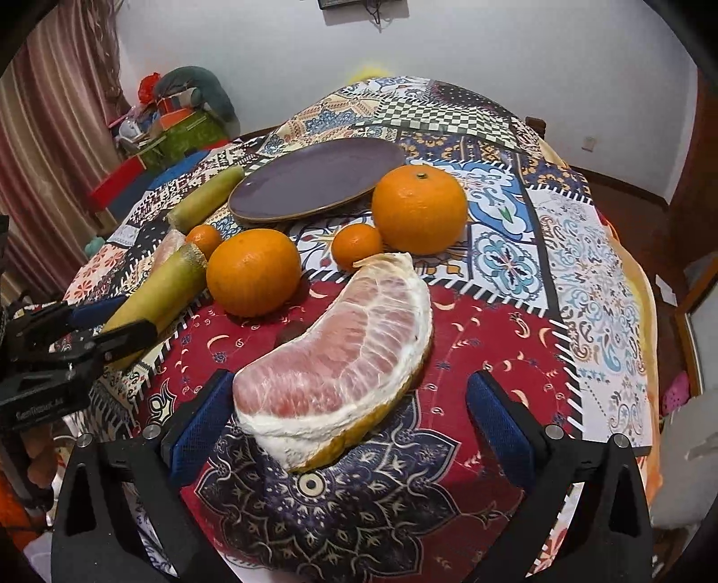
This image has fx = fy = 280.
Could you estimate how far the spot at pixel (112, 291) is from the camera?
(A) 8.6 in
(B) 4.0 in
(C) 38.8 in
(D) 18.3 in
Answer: (A) 8.6 in
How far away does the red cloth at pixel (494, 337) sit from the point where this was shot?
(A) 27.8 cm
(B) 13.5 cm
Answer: (B) 13.5 cm
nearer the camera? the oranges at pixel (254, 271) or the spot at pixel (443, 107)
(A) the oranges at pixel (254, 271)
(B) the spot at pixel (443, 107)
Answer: (A) the oranges at pixel (254, 271)
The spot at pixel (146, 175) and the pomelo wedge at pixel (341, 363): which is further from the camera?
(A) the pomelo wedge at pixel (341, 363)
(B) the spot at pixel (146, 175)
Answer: (B) the spot at pixel (146, 175)
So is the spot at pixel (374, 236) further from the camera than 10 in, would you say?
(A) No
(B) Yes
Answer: (A) No
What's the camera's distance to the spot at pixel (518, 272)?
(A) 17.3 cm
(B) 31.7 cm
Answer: (A) 17.3 cm
